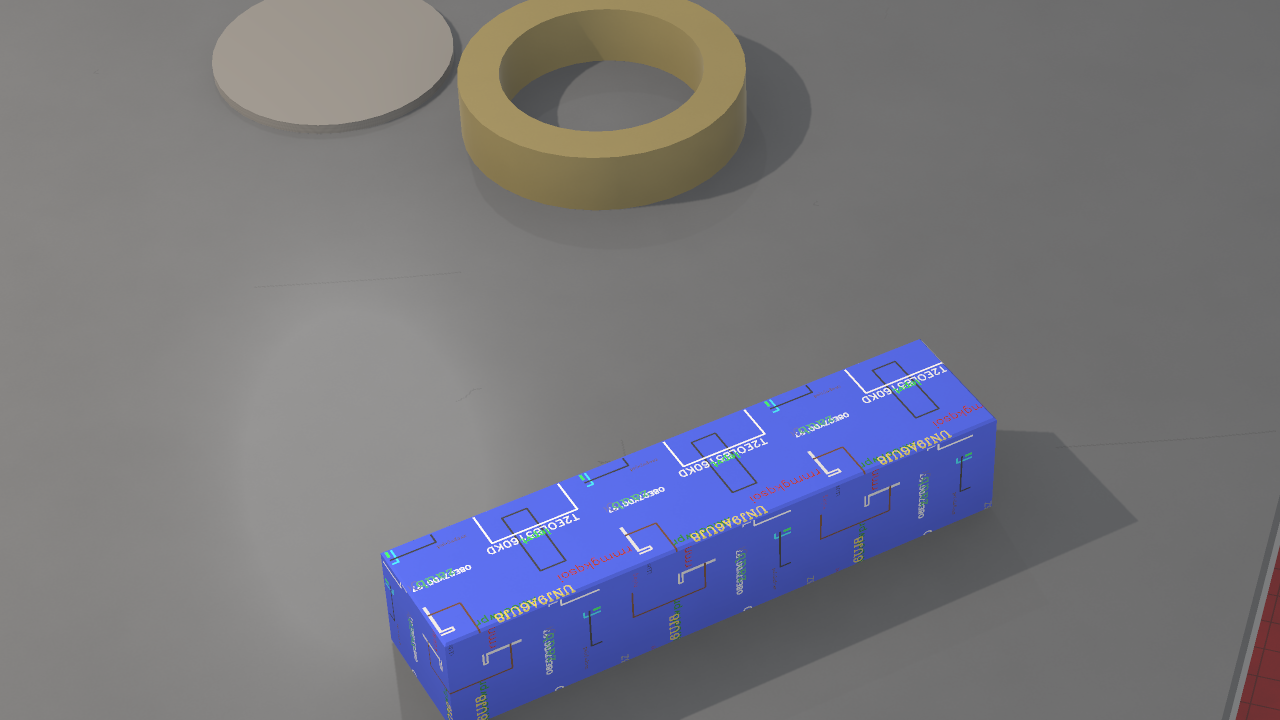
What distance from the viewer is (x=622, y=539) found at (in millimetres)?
933

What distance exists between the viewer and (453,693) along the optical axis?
0.917m

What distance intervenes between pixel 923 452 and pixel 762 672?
0.281ft

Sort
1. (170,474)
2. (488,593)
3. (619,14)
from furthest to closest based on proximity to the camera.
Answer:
(619,14) → (170,474) → (488,593)

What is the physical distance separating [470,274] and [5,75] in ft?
0.735

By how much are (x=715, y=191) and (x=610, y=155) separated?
4.5 centimetres

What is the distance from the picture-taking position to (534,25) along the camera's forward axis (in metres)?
1.160

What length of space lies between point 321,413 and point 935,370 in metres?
0.209

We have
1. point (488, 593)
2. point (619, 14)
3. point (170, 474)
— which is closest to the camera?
point (488, 593)

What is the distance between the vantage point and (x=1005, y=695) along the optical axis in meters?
0.934

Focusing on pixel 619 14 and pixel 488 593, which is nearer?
pixel 488 593

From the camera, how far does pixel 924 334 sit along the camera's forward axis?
105.8cm

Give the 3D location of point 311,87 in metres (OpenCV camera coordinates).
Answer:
(-0.125, -0.103, 1.169)

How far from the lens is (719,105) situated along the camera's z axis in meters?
1.119

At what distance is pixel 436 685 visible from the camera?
0.928 m

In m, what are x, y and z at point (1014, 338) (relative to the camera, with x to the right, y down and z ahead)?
(0.128, -0.007, 1.055)

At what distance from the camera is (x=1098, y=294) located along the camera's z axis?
3.513ft

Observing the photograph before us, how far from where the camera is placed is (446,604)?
36.02 inches

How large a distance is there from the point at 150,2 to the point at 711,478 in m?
0.390

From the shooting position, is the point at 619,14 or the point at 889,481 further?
the point at 619,14

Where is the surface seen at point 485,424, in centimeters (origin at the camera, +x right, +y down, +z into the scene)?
(-5.2, 2.2, 103.1)

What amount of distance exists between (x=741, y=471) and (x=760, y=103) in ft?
0.802

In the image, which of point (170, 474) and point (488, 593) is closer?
point (488, 593)
